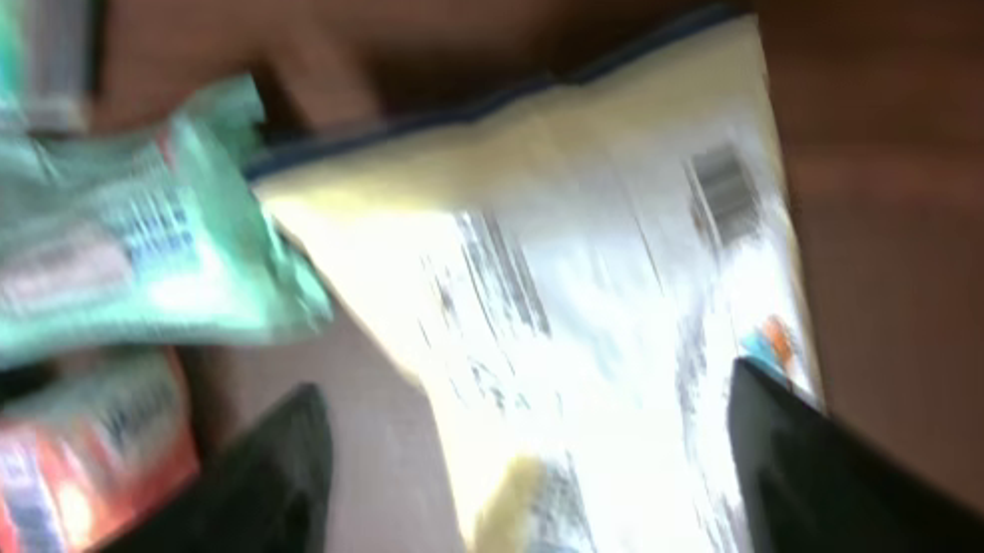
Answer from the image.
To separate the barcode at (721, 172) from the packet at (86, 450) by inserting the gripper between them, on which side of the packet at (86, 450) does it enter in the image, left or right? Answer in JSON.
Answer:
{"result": "right"}
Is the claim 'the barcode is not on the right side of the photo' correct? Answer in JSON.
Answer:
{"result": "no"}
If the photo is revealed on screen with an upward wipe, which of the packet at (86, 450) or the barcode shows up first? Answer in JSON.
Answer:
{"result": "the packet"}
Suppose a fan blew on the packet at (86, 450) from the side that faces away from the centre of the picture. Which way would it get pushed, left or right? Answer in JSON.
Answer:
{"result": "right"}
